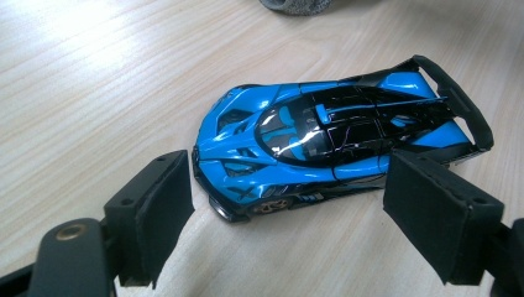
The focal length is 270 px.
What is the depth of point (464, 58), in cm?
21.9
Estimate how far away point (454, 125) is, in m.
0.141
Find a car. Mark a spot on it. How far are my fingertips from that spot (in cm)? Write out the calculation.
Where the fingertips would meet: pixel (285, 166), depth ≈ 11.4 cm
Car: pixel (297, 140), depth ≈ 12.9 cm
Ahead = object depth - fingertip depth = 12.9 - 11.4 = 1.5 cm
Right of the fingertips ≈ 0.7 cm
Down from the fingertips ≈ -1.1 cm
Distance = sqrt(ahead^2 + right^2 + down^2) = sqrt(1.5^2 + 0.7^2 + (-1.1)^2) = 2.0 cm
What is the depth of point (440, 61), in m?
0.214
